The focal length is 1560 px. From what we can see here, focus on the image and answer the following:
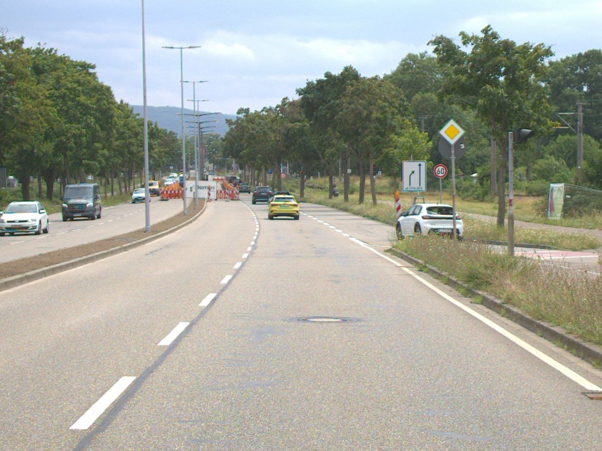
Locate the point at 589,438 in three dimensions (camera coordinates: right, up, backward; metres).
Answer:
(1.86, -1.36, -10.02)

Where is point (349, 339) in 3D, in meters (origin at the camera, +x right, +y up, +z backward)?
(0.53, -1.24, -17.08)

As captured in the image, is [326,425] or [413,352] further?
[413,352]

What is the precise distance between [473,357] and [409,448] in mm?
5635

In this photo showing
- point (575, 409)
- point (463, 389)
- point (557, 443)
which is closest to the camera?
point (557, 443)

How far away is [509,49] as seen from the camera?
198ft

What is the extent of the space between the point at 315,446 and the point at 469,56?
52.4m

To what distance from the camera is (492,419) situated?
10.9 m

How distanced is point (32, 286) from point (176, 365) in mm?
12281

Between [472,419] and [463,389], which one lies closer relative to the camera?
[472,419]

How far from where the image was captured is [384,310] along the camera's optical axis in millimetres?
21323

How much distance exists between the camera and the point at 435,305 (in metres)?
22.5

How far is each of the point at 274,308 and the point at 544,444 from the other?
1213cm

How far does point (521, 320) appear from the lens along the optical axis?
19.9m

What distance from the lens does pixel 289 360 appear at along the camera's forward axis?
584 inches

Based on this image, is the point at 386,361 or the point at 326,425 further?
the point at 386,361

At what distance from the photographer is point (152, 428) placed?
10402 mm

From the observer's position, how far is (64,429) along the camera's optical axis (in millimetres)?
10299

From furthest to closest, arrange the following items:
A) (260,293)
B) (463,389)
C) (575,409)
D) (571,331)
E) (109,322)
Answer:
1. (260,293)
2. (109,322)
3. (571,331)
4. (463,389)
5. (575,409)

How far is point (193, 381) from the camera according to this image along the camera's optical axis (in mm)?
12965

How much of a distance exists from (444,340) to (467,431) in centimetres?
671

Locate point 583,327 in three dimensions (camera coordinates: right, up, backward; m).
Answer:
(3.02, -1.09, -16.67)

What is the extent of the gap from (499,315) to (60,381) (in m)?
8.90
